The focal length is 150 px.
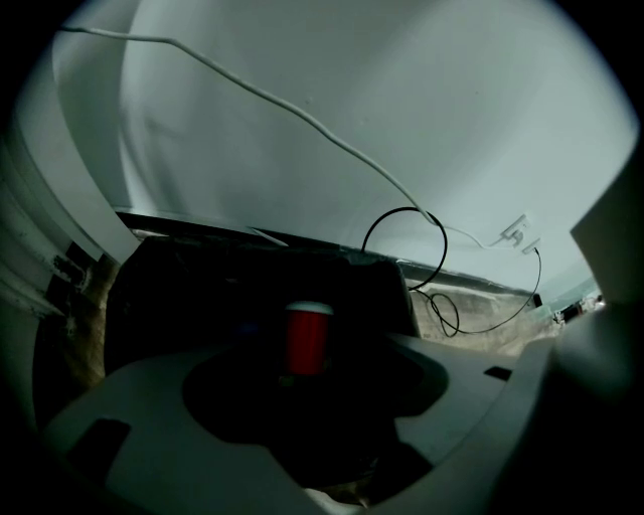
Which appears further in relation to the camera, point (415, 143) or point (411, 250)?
point (411, 250)

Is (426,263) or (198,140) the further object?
(426,263)

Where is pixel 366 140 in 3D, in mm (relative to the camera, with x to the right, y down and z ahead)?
(64, -167, 179)

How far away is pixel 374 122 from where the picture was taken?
0.157 meters

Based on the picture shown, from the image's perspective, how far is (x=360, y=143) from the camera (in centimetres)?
18.4

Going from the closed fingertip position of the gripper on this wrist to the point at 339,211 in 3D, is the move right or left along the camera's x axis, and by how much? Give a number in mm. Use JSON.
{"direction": "right", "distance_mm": 28}

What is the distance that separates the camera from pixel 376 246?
1.259ft

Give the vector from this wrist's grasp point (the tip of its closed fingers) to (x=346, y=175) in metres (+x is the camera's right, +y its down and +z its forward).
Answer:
(0.033, -0.189, 0.120)

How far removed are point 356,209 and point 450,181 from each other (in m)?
0.185

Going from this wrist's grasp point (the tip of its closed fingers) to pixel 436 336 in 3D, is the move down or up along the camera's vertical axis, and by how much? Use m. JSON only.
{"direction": "down", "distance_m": 0.224}

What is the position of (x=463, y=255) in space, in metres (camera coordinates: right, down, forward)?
(0.449, -0.007, 0.381)

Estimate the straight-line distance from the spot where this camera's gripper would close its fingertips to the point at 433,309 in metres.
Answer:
0.569

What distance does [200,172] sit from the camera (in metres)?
0.220

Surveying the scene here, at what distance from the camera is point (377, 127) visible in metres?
0.162

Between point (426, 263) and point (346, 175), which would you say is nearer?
point (346, 175)

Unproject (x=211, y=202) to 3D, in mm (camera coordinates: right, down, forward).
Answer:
(-243, -123, 283)

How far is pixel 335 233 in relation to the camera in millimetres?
351

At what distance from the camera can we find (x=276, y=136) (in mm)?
181

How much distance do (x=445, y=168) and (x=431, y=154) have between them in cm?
4.1

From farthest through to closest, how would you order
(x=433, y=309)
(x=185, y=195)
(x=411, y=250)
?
(x=433, y=309) → (x=411, y=250) → (x=185, y=195)

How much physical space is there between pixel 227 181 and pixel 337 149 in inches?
8.10

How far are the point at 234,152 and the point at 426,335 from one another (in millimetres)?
695

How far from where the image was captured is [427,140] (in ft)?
0.534

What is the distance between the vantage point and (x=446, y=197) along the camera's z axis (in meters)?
0.235

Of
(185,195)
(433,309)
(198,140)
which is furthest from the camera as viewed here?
(433,309)

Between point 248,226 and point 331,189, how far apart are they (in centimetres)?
22.1

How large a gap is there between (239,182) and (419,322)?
0.636 metres
